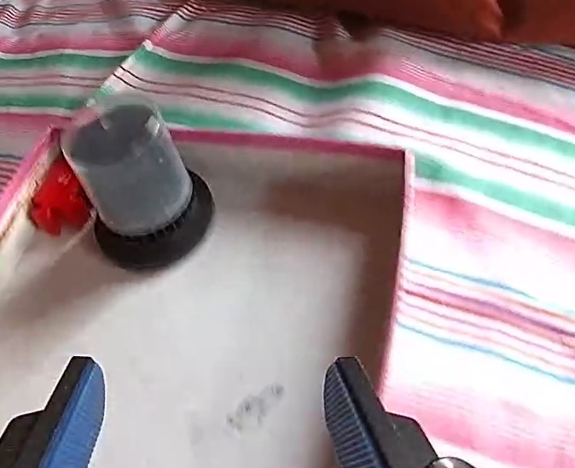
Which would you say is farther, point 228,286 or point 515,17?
point 515,17

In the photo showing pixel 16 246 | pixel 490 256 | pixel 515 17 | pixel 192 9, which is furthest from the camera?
pixel 192 9

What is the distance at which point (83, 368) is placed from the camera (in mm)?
108

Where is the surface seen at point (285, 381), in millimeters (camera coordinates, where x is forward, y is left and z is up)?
(194, 0, -56)

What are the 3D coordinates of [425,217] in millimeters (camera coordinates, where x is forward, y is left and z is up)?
(235, -63, 7)

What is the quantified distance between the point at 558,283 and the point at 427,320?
0.214 ft

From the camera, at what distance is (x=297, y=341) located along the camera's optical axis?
204mm

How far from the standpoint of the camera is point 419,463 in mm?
85

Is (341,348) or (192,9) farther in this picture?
(192,9)

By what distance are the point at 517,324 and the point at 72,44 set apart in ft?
1.185

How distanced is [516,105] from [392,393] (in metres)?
0.181

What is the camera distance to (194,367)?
0.201m

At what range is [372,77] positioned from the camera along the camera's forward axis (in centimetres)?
28.7

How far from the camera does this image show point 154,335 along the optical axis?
0.212 meters

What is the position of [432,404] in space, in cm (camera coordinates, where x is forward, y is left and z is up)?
(18.6, -5.6, -6.4)

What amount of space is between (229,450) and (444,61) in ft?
0.809

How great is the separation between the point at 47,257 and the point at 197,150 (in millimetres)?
93

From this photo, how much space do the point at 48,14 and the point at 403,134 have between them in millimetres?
344

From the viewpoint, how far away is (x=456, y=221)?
23.2 centimetres

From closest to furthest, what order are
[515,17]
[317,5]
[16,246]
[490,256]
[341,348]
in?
[341,348] → [490,256] → [16,246] → [515,17] → [317,5]

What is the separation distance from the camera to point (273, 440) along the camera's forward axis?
0.181 meters

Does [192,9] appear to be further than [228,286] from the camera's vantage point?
Yes

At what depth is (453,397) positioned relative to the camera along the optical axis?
0.613 feet
